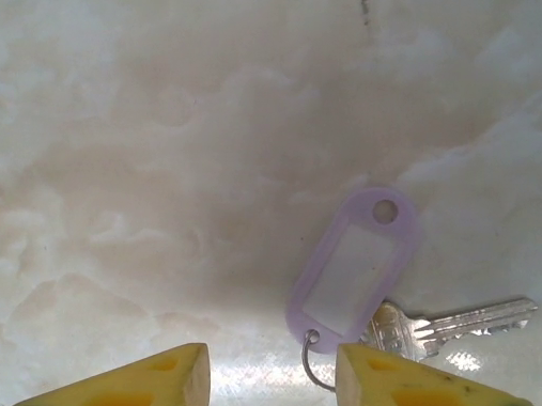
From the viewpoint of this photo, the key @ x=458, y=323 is 11.4cm away.
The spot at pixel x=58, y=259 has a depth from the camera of 12.5cm.
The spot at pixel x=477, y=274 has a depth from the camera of 11.2cm.
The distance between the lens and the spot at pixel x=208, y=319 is 12.2cm.
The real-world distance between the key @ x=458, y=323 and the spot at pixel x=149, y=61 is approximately 11.0cm.
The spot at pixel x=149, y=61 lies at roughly 11.4cm from the camera.
